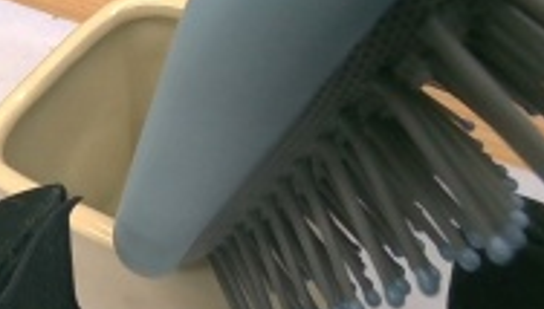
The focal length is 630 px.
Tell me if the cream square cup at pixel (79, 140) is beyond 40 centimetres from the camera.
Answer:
No
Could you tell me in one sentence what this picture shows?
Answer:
A blue-grey hairbrush with grey bristles is seen up close in front of a cream, square-rimmed container, with dark gripper fingers at the lower edges.
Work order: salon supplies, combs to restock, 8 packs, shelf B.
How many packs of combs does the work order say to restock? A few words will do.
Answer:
8 packs
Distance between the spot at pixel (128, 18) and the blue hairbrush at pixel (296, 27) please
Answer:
About 14.2 centimetres
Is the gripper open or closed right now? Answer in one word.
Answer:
Open
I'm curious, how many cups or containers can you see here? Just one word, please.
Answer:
One
